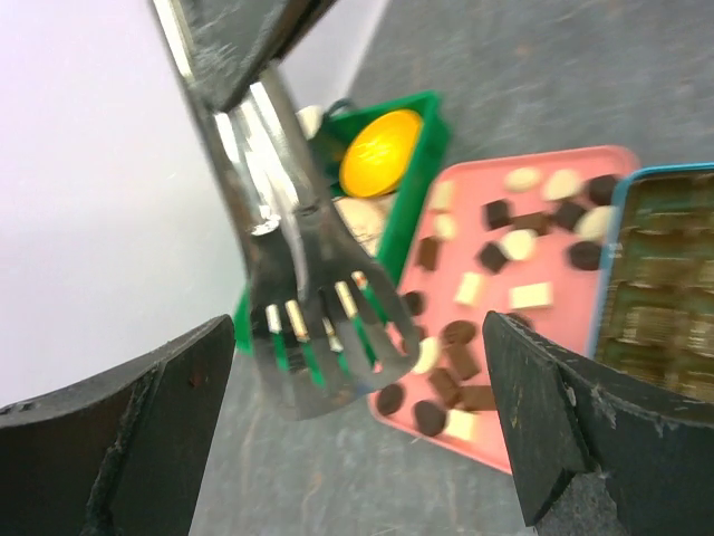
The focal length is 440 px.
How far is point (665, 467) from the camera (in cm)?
6.1
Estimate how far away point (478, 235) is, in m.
0.473
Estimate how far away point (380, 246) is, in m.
0.480
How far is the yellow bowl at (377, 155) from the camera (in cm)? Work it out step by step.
Real size ≈ 12.4 cm
Opposite edges: (362, 196), (396, 110)
Size in pixels = √((396 - 362)² + (196 - 110)²) = 92 px
Distance from the camera = focal length · real size / size in pixels = 440 · 12.4 / 92 = 59.3 cm
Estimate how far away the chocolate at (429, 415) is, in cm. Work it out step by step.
Real size ≈ 3.1 cm
Opposite edges: (429, 401), (429, 436)
Size in pixels = 436 - 401 = 35 px
Distance from the camera = focal length · real size / size in pixels = 440 · 3.1 / 35 = 39.0 cm
